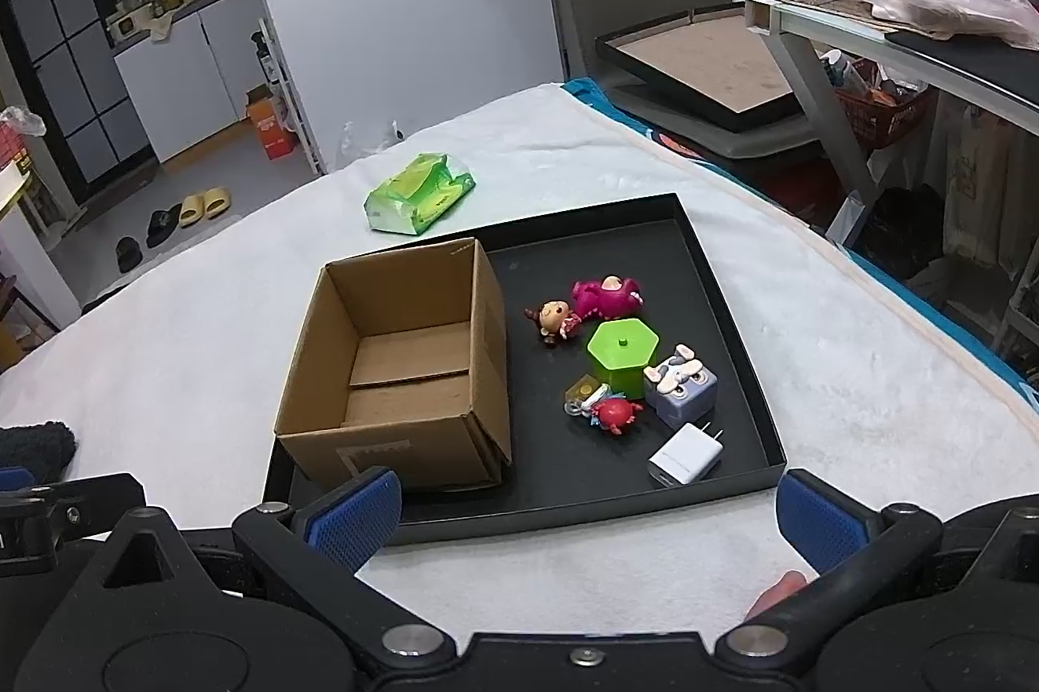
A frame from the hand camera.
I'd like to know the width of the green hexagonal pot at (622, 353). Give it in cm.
Approximately 5.0 cm
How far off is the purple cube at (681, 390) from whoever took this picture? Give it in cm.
Approximately 42.0 cm
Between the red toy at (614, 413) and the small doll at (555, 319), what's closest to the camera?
The red toy
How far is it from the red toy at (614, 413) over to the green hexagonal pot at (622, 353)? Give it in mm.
Approximately 46 mm
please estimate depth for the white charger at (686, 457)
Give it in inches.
Approximately 15.7 in
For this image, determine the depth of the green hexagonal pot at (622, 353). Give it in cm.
Approximately 43.9 cm
